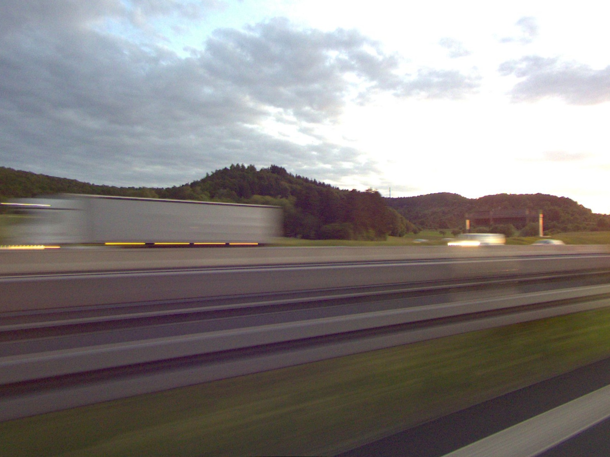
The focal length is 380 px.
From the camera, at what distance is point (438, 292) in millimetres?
8000

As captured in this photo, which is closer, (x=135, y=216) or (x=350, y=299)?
(x=350, y=299)

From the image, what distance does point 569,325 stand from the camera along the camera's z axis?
5547 mm

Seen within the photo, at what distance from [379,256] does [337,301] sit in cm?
1863

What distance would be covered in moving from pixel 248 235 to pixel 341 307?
74.8 feet

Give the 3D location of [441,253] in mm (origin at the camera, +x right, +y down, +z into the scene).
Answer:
(9869, 1759, 27687)

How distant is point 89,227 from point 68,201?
188 centimetres

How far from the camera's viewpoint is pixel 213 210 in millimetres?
27250

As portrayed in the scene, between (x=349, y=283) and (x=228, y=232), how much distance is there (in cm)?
2508

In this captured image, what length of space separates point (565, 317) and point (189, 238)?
23717mm

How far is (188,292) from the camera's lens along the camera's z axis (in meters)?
2.71

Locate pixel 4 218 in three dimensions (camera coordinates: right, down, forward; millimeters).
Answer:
(-59201, -1880, 71746)

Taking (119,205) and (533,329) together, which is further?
(119,205)

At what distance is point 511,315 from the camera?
14.9 feet

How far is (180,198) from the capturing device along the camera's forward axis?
85.5 feet

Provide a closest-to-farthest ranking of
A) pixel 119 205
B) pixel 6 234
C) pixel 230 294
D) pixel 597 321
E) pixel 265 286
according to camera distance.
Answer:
pixel 230 294
pixel 265 286
pixel 597 321
pixel 119 205
pixel 6 234

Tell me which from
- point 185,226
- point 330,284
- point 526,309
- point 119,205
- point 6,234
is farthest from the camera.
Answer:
point 6,234

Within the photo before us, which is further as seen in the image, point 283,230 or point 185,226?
point 283,230

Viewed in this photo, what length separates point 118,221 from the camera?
23.8m

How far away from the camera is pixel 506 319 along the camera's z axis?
4.42 meters

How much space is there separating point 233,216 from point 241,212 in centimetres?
69

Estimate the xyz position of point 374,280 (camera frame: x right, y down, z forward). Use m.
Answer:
(0.67, 0.49, 3.67)

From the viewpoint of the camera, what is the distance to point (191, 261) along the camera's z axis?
1789 cm
